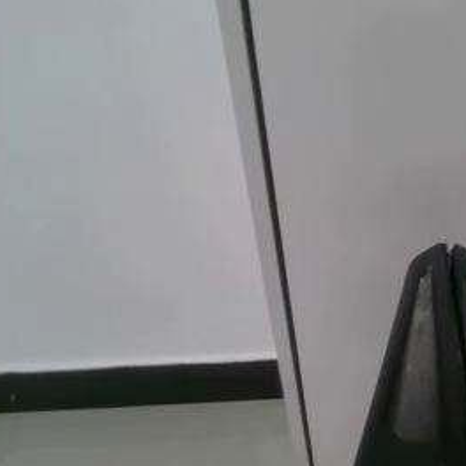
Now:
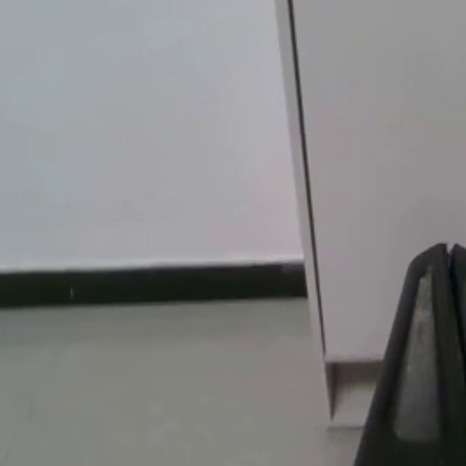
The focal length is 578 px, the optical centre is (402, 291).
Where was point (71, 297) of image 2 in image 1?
[9, 402]
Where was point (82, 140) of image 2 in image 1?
[6, 226]
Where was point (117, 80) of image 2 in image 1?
[44, 155]
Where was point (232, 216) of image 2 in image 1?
[202, 309]
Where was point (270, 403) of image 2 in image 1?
out of view
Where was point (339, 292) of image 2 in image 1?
out of view
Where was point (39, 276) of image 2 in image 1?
out of view
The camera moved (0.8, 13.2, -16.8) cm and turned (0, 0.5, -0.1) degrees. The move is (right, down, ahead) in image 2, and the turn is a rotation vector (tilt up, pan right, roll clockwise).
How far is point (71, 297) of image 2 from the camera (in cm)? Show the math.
In image 1: (9, 402)
Lens distortion: small
With the camera's turn undone = (9, 402) rotated by (0, -0.5, 0.1) degrees = (1, 402)
Parallax in y = 402 − 297 = 105 px
Pixels from centre = 402 − 291 = 111 px
Depth = (focal length × move down − pixels from centre × move ahead) ÷ parallax = (578 × 13.2 − 111 × (-16.8)) ÷ 105 = (7629.6 − (-1864.8)) ÷ 105 = 9494.4 ÷ 105 = 90.4 cm
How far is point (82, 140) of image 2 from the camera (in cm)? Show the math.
In image 1: (6, 226)
Lens distortion: small
With the camera's turn undone = (6, 226) rotated by (0, -0.5, 0.1) degrees = (-1, 225)
Parallax in y = 225 − 140 = 85 px
Pixels from centre = 225 − 291 = -66 px
Depth = (focal length × move down − pixels from centre × move ahead) ÷ parallax = (578 × 13.2 − (-66) × (-16.8)) ÷ 85 = (7629.6 − 1108.8) ÷ 85 = 6520.8 ÷ 85 = 76.7 cm
